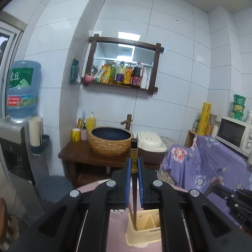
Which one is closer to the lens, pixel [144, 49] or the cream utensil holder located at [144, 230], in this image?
The cream utensil holder located at [144, 230]
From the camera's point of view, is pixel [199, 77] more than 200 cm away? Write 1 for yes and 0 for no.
0
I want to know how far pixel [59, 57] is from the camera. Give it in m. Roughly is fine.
About 0.66 m
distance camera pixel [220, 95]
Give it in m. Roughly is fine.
About 0.97 m
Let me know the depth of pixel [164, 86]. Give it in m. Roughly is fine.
About 1.16 m
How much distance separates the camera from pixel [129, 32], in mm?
About 986 mm
